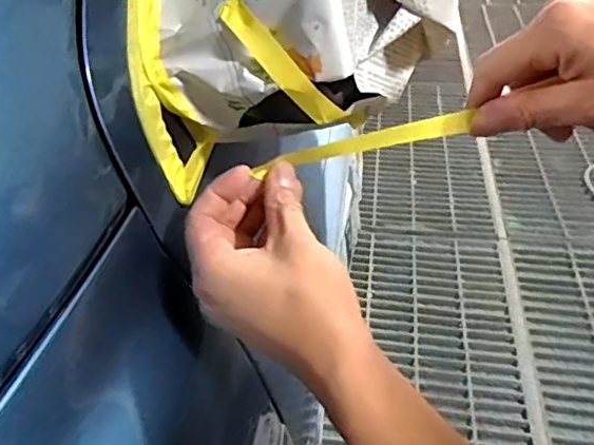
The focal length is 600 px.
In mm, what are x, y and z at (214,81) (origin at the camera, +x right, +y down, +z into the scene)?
(-48, -81, 342)

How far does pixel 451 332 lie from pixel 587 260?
53.3 centimetres

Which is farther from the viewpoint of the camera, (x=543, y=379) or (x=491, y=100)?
(x=543, y=379)

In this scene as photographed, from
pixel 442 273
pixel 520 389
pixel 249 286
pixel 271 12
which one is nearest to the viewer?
pixel 249 286

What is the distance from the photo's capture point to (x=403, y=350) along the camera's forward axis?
65.76 inches

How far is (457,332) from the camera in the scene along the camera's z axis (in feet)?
5.58

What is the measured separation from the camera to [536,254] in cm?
192.3

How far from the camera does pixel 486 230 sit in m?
2.01

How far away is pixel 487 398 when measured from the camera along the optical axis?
5.094 ft

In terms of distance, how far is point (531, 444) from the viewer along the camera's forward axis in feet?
4.73

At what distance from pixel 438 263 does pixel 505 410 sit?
1.756 ft

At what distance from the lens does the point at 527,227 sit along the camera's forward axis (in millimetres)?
2007

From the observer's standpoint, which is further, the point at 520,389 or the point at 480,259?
the point at 480,259

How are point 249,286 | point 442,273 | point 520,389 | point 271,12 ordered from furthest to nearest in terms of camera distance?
point 442,273
point 520,389
point 271,12
point 249,286

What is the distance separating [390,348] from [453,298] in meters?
0.28

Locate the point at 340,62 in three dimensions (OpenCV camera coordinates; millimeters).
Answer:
(24, -88, 329)

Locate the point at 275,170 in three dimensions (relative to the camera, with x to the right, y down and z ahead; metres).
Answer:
(-0.012, -0.030, 0.341)

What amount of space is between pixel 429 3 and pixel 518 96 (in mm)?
80

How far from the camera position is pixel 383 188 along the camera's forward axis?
2.19m

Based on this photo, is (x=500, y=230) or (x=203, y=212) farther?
(x=500, y=230)

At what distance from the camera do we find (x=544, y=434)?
1463mm

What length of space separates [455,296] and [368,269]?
274mm

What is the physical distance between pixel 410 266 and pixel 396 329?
0.27 m
